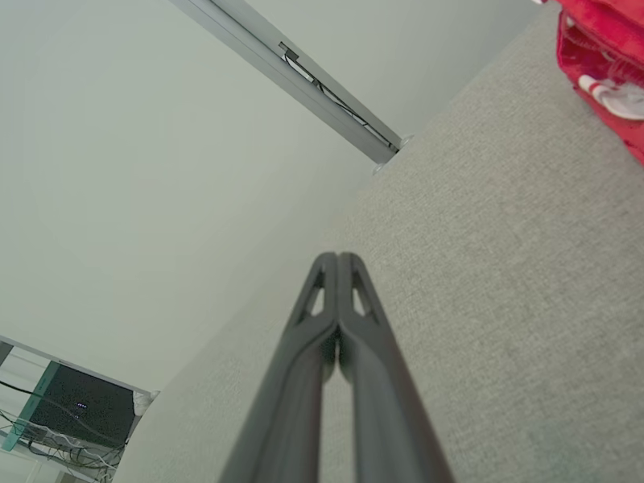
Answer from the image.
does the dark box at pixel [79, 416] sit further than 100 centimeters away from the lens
Yes.
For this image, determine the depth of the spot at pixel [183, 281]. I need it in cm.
I'd say 92.4 centimeters.
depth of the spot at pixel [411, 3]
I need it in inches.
It's about 22.0 inches away.
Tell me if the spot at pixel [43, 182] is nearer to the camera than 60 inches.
Yes.
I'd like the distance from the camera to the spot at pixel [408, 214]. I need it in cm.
Looks like 30.7 centimeters.
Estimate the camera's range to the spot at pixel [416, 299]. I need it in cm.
Roughly 24.3 centimeters.
